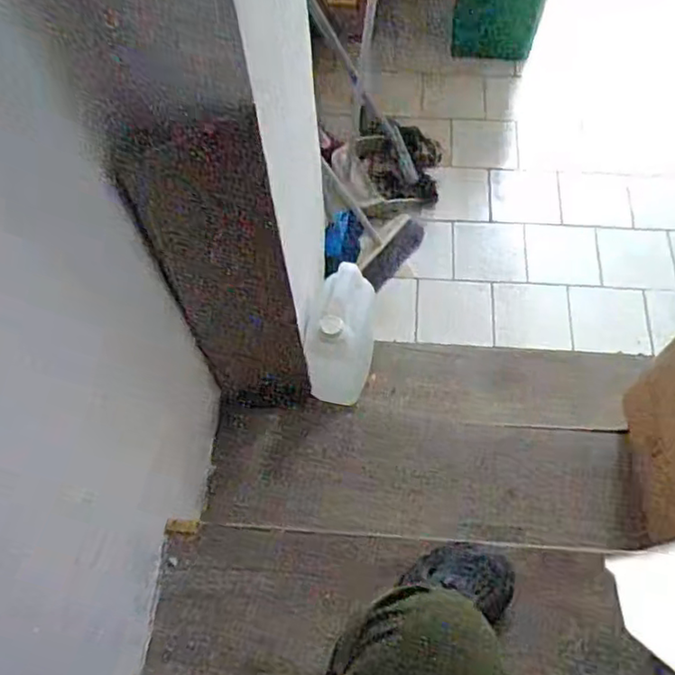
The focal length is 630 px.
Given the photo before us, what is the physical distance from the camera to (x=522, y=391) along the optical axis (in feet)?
4.677

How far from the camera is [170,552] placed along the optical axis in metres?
0.895

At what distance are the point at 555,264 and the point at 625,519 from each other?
81.2 centimetres

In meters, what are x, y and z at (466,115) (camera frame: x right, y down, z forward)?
(0.407, -0.696, 1.973)

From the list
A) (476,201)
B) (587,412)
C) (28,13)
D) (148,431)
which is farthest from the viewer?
(476,201)

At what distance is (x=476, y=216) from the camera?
180.4cm

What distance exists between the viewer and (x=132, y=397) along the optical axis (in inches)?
32.05

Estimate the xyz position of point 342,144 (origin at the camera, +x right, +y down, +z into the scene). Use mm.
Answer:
(14, -537, 1750)

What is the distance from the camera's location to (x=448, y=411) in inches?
54.94

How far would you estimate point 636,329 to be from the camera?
5.360ft

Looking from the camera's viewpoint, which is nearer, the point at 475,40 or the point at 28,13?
the point at 28,13

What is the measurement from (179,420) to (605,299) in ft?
4.047

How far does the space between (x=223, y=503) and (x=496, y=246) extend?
43.07 inches

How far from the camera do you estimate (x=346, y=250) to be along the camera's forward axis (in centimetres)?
163.2

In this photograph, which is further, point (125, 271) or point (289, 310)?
point (289, 310)

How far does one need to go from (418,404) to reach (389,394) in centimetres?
7.3

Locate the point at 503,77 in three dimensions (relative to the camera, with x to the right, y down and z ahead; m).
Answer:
(0.530, -0.833, 2.009)

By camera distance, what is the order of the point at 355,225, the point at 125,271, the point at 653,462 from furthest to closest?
the point at 355,225, the point at 653,462, the point at 125,271

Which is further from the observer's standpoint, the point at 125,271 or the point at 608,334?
the point at 608,334

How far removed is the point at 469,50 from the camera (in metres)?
1.969

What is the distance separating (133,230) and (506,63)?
1668mm

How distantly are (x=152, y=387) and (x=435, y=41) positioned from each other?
60.69 inches

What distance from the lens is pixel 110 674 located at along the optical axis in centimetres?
80.6
